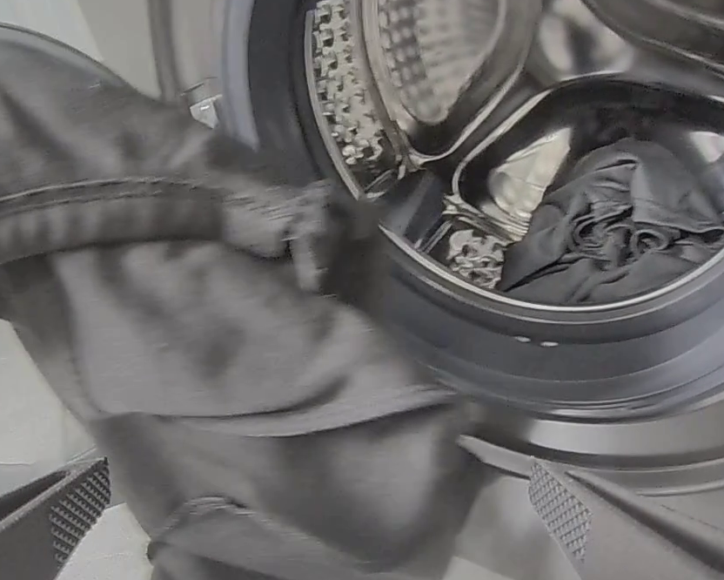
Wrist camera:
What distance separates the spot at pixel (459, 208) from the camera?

The spot at pixel (459, 208) has a depth from the camera of 0.592 meters.

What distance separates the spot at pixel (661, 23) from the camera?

The spot at pixel (661, 23) has a depth from the camera of 0.327 meters.

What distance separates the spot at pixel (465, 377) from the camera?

The spot at pixel (465, 377) has a depth from the camera of 0.306 meters.

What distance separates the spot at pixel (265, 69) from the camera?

The spot at pixel (265, 69) has a depth from the camera of 0.265 meters.

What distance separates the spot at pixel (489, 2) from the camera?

The spot at pixel (489, 2) has a depth from the camera of 0.409 meters.

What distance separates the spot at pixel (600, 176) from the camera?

The spot at pixel (600, 176) has a depth from the camera of 0.368 meters.

